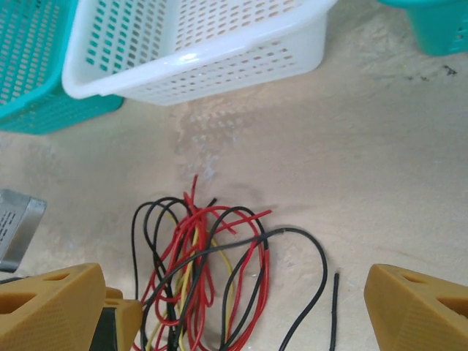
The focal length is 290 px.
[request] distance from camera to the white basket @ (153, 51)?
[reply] about 0.35 m
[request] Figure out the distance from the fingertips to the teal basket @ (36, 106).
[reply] about 0.35 m
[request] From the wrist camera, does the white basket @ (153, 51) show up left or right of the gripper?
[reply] left
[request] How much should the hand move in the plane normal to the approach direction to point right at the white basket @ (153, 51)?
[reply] left 0.10 m, up 0.05 m
